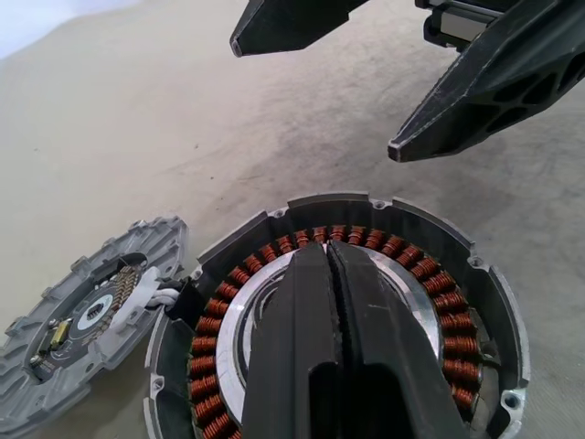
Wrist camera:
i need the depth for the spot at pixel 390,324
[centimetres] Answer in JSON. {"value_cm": 6.3}
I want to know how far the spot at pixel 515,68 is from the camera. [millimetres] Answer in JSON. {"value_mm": 84}
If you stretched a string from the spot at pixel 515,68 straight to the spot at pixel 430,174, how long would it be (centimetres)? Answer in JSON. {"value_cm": 8.0}
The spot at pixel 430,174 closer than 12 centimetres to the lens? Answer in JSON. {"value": false}
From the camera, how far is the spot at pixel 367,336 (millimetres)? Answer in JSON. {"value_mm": 60}
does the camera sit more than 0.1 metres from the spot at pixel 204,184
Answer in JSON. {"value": true}
